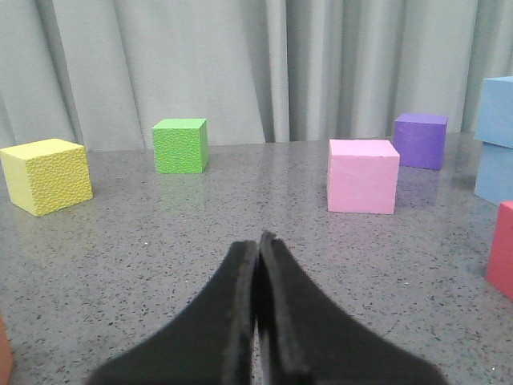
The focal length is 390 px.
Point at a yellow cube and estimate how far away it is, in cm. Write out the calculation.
Position in the image: (45, 176)
Edge pixels: (6, 185), (88, 168)
Size in pixels = sqrt((88 - 6)^2 + (185 - 168)^2) = 84 px
Physical size: about 8.5 cm
Distance from the camera = focal length * physical size / size in pixels = 390 * 8.5 / 84 = 39.5 cm
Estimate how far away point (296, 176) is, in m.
0.495
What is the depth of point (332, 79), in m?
0.671
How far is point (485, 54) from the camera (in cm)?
67.5
